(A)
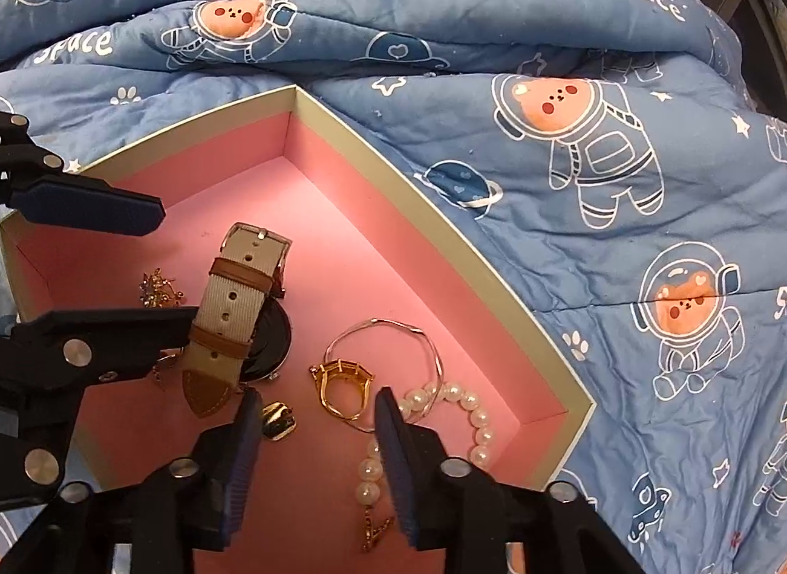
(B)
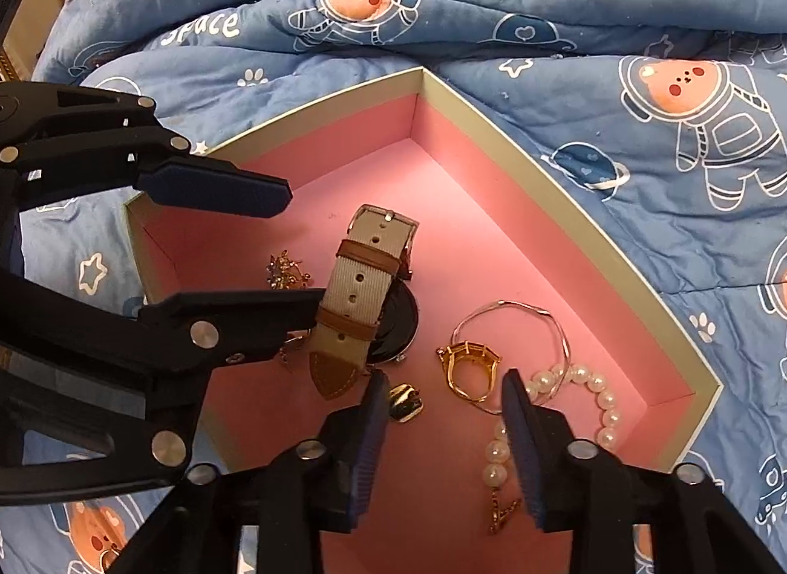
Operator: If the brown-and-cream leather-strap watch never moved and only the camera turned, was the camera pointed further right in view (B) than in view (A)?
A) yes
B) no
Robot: B)
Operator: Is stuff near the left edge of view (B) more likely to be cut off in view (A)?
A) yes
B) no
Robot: A)
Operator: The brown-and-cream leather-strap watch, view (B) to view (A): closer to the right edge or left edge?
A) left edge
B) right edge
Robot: A)
